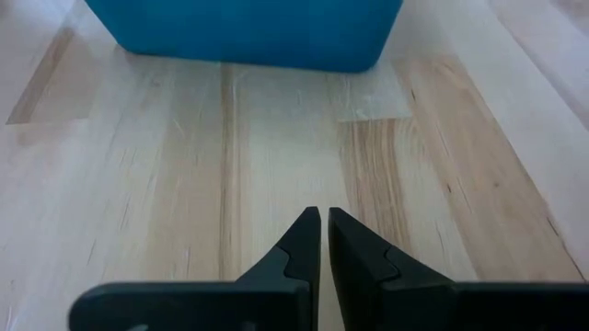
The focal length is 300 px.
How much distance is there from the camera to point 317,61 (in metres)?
0.168

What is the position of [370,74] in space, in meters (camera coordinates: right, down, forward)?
(0.043, -0.055, 0.173)

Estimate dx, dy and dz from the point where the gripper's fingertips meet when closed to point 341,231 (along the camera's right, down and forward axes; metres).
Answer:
(0.002, -0.001, -0.026)

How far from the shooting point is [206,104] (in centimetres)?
16.0

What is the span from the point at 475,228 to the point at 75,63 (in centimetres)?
23.3

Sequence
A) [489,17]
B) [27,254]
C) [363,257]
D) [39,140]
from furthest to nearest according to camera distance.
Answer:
[489,17], [39,140], [27,254], [363,257]

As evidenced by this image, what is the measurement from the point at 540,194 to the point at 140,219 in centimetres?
17.4

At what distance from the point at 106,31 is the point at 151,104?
3.29 inches

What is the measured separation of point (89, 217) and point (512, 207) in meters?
0.180

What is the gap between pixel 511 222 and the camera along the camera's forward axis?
12.3 cm

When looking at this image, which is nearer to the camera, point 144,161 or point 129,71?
point 144,161

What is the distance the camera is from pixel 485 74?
0.174 metres

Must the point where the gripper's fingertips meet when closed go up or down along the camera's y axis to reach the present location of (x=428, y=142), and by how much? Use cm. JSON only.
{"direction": "up", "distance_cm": 3.1}

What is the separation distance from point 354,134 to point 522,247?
0.275ft

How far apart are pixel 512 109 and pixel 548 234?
7.1 cm

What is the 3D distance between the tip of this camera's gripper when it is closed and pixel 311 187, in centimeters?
2.6

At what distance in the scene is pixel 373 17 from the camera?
0.459ft

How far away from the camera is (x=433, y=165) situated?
0.139 meters

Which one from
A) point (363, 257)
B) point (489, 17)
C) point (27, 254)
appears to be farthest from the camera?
point (489, 17)

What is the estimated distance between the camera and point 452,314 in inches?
1.41

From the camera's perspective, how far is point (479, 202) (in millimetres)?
128

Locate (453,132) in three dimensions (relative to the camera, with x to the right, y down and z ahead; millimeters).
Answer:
(79, -18, 150)

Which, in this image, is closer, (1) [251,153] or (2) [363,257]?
(2) [363,257]

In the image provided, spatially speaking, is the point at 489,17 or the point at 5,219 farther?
the point at 489,17

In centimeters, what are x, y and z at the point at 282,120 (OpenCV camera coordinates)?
(-0.8, -2.4, 15.4)

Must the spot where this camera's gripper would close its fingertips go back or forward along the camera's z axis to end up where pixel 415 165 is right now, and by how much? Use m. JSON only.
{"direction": "forward", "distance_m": 0.029}

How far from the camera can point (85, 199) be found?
0.422 feet
